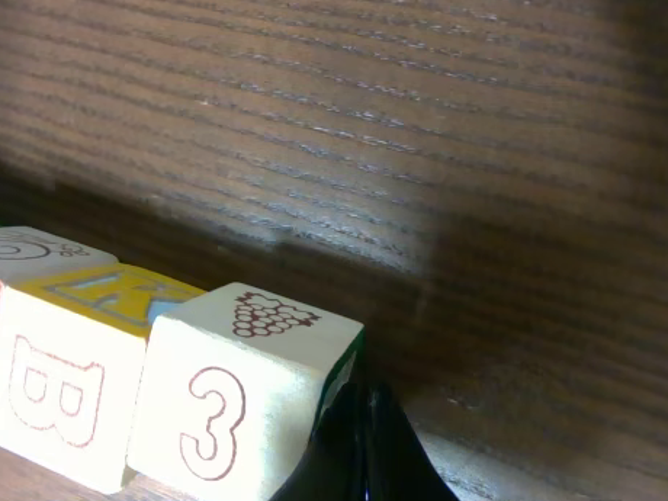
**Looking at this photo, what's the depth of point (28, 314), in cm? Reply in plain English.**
The estimated depth of point (28, 314) from the camera is 8.5 cm.

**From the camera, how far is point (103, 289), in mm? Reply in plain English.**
In this image, the depth of point (103, 289) is roughly 94 mm.

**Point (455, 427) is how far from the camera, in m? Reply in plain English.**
The z-distance from the camera to point (455, 427) is 0.096 m.

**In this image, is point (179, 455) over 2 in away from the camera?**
Yes.

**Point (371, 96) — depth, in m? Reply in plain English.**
The estimated depth of point (371, 96) from the camera is 0.092 m.

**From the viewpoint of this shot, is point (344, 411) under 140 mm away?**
Yes.

